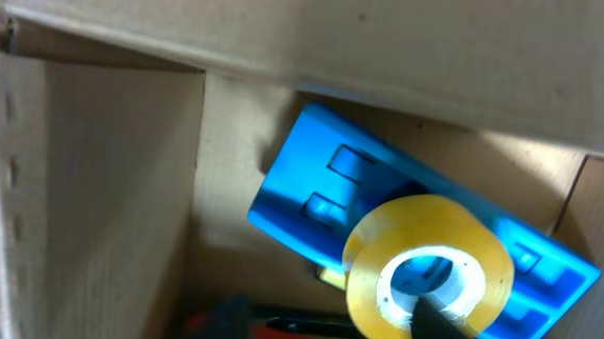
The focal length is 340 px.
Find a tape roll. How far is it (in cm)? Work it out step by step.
Position in the image: (421, 226)
Edge pixels: (346, 291), (504, 249)
Span in pixels = √((504 - 346)² + (291 - 249)²) = 163 px
Physical span ≈ 5.2 cm
Distance = focal length · physical span / span in pixels = 340 · 5.2 / 163 = 10.8 cm
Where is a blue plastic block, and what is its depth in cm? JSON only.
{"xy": [339, 173], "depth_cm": 13.0}
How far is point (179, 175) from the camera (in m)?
0.134
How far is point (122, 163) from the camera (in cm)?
8.8
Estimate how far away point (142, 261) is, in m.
0.113
